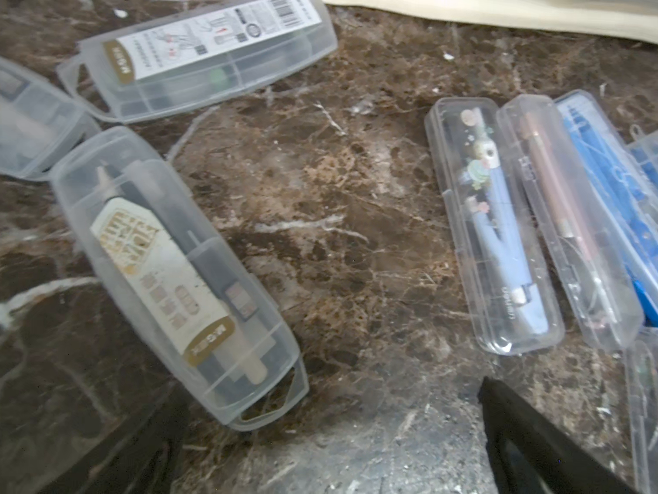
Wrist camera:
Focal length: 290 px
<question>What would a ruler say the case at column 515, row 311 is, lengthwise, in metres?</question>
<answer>I'd say 0.137 m.</answer>
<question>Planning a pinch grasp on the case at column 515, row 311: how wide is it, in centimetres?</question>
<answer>Close to 4.8 cm.</answer>
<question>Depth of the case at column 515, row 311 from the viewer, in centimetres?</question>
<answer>15.1 cm or so.</answer>
